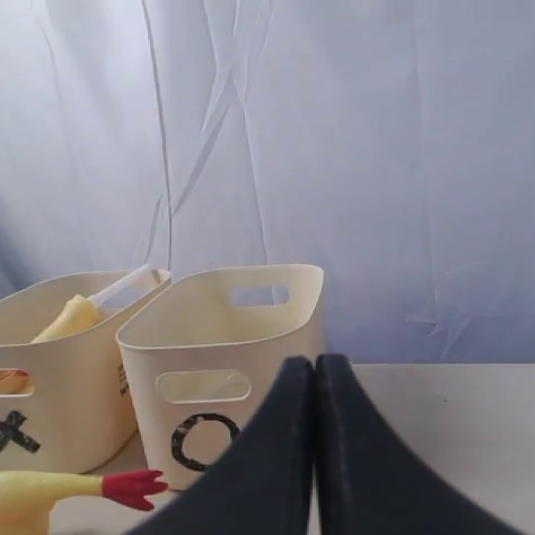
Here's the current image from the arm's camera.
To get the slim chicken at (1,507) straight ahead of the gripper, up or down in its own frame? Down.
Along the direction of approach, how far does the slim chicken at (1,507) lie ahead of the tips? 20.2 centimeters.
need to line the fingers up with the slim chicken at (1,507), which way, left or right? Left.
